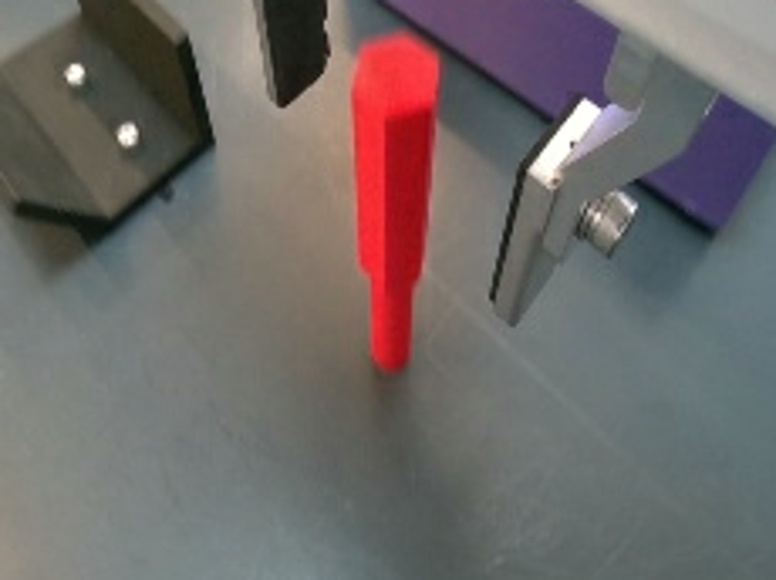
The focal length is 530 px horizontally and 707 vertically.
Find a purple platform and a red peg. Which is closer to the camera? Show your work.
Purple platform: at (531, 38), depth ~ 24.2 cm
Red peg: at (393, 96), depth ~ 12.1 cm
Comparison: 12.1 < 24.2
Closer to the camera: red peg
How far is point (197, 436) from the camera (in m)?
0.192
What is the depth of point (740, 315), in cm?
20.9
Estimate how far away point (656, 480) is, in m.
0.181
